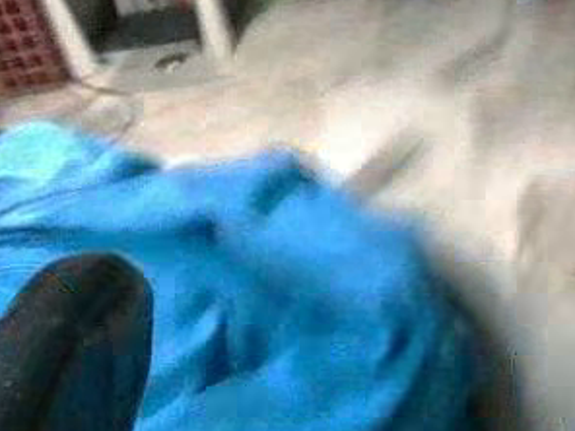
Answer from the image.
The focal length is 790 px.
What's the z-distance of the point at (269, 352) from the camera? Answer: About 21.8 cm.
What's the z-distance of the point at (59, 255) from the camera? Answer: About 26.1 cm.
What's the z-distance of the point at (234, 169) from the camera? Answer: About 25.7 cm.
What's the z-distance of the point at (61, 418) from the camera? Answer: About 7.0 cm.
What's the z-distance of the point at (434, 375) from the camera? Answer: About 22.3 cm.
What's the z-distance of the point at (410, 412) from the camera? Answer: About 21.4 cm.
